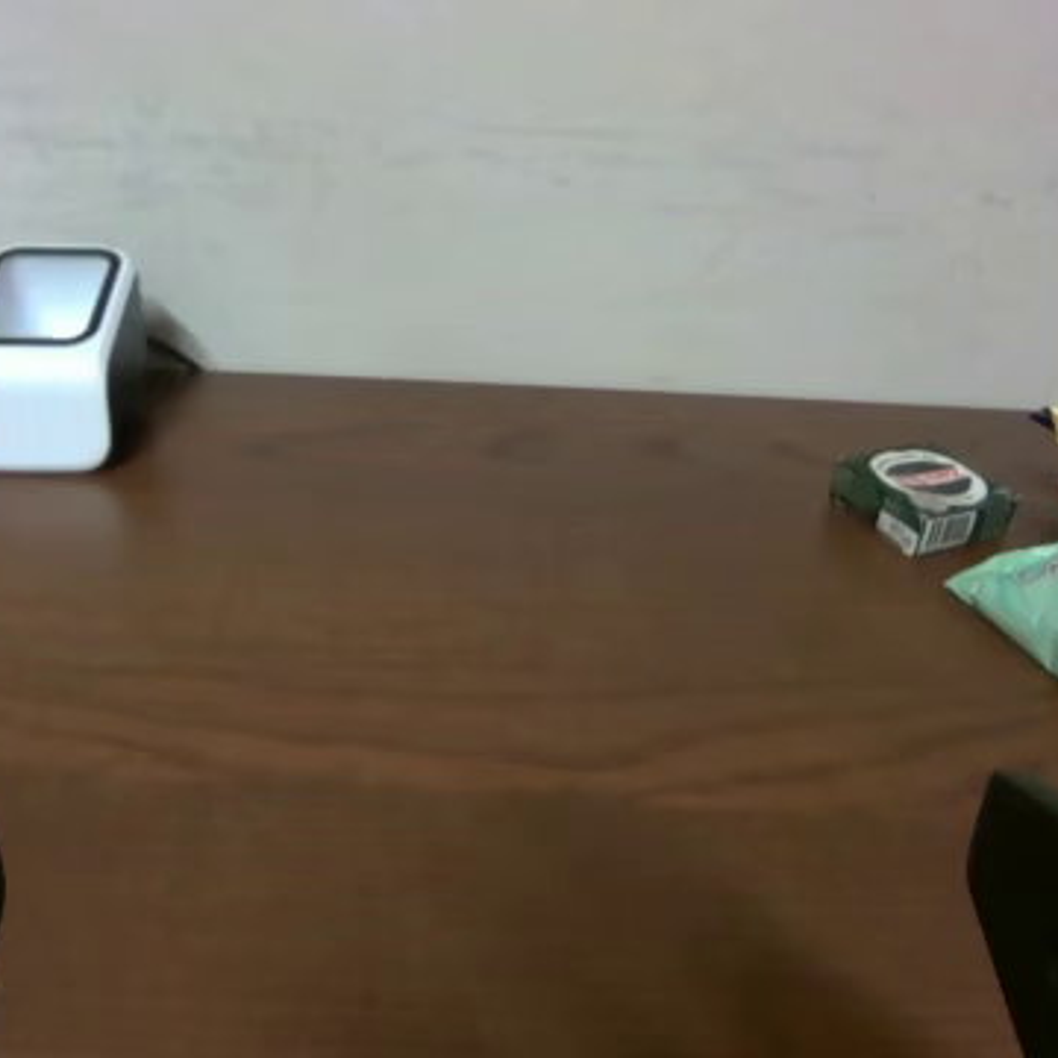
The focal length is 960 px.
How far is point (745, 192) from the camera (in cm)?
55.9
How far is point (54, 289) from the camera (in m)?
0.51
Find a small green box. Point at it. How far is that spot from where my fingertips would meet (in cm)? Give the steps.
Where the fingertips would meet: at (465, 875), depth: about 9.5 cm
Small green box: at (909, 486), depth: about 46.6 cm
Forward = object depth - fingertip depth = 46.6 - 9.5 = 37.1 cm
Right of the fingertips: about 21.7 cm
Down from the fingertips: about -5.4 cm
Straight-line distance = sqrt(forward^2 + right^2 + down^2) = sqrt(37.1^2 + 21.7^2 + (-5.4)^2) = 43.3 cm
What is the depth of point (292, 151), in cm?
55.5
